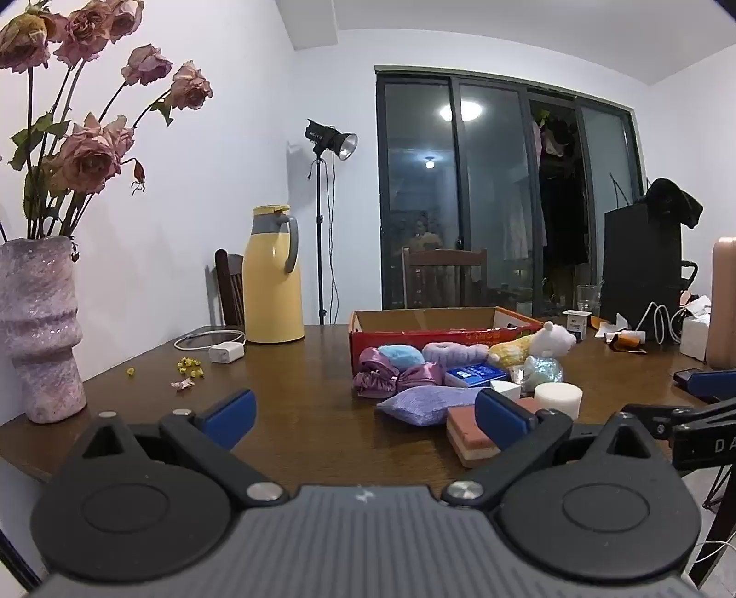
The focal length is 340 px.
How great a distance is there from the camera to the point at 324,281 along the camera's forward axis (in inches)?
86.68

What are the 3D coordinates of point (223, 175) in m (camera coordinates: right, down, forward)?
(-0.520, -0.480, 1.116)

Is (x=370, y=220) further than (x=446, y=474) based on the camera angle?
Yes

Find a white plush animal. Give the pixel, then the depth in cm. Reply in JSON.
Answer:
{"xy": [554, 340], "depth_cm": 42.5}

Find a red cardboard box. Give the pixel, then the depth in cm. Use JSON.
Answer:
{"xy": [437, 338], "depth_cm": 52.8}

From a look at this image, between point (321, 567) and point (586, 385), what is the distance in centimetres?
51.0

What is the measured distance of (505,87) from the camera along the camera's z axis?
211.6 centimetres

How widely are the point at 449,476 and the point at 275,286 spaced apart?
0.570m

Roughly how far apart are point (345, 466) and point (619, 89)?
3.506m

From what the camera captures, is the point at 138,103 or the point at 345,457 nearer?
the point at 345,457

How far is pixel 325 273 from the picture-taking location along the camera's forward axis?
219.3cm

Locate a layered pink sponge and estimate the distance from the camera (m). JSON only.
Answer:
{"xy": [467, 435], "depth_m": 0.275}

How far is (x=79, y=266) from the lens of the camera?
0.454m

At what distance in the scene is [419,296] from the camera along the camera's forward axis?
65.86 inches

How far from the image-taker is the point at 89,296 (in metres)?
0.484

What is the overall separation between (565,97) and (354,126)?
180.6cm

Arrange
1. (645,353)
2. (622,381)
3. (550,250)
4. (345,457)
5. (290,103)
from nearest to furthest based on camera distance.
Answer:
(345,457) < (622,381) < (645,353) < (290,103) < (550,250)

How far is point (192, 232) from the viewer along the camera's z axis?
91.5cm

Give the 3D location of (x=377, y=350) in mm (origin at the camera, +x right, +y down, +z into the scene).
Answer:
(15, 55, 431)

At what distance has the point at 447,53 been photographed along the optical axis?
2.006 metres

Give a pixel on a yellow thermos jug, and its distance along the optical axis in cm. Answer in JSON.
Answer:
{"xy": [272, 280], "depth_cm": 72.6}

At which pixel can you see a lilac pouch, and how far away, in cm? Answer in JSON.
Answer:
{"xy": [418, 405], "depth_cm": 34.0}

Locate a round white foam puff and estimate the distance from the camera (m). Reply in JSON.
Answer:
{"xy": [558, 398], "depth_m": 0.331}
